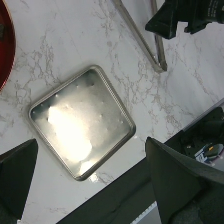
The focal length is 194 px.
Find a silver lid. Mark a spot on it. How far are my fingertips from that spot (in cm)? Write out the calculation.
Where the fingertips would meet: pixel (90, 142), depth ≈ 14.9 cm
Silver lid: pixel (80, 123), depth ≈ 40.3 cm
Ahead = object depth - fingertip depth = 40.3 - 14.9 = 25.4 cm
Right of the fingertips ≈ -2.4 cm
Down from the fingertips ≈ -0.9 cm
Straight-line distance = sqrt(ahead^2 + right^2 + down^2) = sqrt(25.4^2 + (-2.4)^2 + (-0.9)^2) = 25.5 cm
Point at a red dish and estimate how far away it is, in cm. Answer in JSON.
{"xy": [1, 64], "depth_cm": 33.6}
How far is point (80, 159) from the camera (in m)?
0.40
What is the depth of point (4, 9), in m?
0.32
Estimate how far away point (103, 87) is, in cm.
42.6
